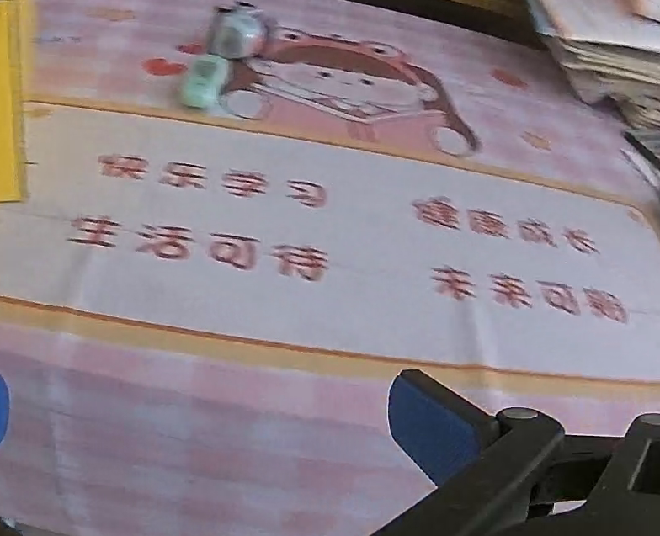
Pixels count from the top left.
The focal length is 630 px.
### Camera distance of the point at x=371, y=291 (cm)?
Seen from the camera, the point at x=371, y=291 lies at a depth of 33.7 centimeters.

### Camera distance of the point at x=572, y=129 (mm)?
The point at x=572, y=129 is at a depth of 579 millimeters.

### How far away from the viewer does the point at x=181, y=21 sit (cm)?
The distance from the camera to the point at x=181, y=21 is 56.7 centimeters.

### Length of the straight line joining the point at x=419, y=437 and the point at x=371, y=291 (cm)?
A straight line from the point at x=419, y=437 to the point at x=371, y=291 would be 21.6 centimeters long.

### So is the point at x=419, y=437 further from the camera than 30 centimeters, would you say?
no

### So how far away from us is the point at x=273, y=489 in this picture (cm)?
The point at x=273, y=489 has a depth from the camera of 30.4 centimeters.

